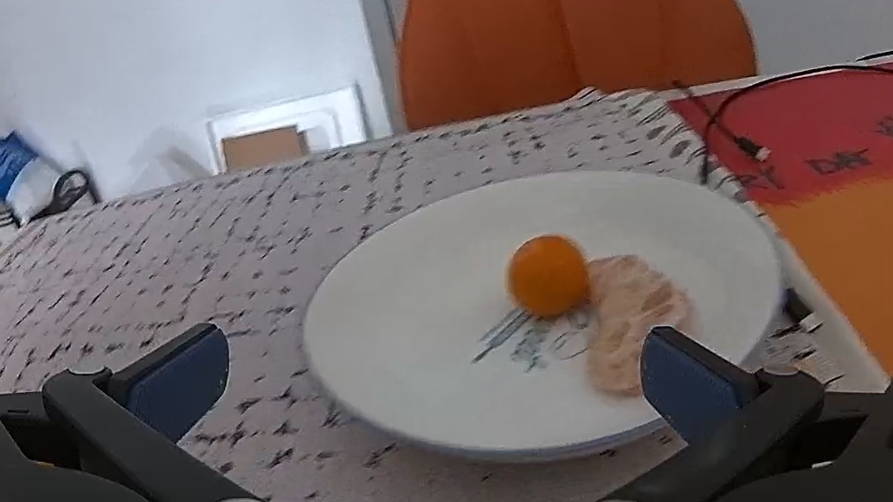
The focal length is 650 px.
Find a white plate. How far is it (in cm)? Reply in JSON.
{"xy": [395, 328], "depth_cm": 29.4}
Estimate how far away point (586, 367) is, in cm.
25.2
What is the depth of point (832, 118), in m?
0.44
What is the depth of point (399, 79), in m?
0.76
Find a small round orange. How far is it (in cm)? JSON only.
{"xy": [549, 281], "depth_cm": 27.8}
